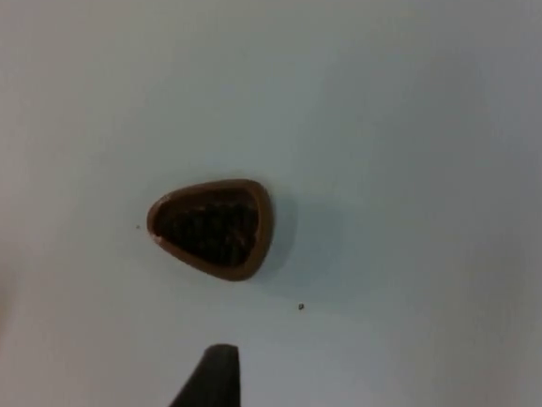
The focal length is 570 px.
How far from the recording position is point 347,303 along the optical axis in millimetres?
407

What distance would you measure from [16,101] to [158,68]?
126 mm

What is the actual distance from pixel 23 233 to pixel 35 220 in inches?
0.51

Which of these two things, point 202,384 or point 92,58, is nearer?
point 202,384

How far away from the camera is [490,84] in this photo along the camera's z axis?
0.440 meters

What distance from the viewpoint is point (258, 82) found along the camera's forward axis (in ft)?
1.541

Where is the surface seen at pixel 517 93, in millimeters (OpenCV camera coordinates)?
(183, -82, 435)

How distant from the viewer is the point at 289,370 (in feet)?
1.309

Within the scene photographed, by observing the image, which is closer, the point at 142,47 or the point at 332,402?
the point at 332,402

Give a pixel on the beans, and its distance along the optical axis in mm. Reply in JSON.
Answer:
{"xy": [210, 227], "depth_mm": 432}

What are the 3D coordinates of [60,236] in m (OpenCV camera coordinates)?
(-0.167, 0.027, 0.454)

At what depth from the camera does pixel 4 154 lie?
1.584ft

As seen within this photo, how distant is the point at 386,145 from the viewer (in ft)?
1.437

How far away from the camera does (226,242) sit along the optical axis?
0.426 meters

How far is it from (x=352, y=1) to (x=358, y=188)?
0.161m

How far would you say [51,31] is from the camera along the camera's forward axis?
1.682 ft

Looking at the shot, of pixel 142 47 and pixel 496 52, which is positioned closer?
pixel 496 52

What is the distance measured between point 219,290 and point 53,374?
0.138 m
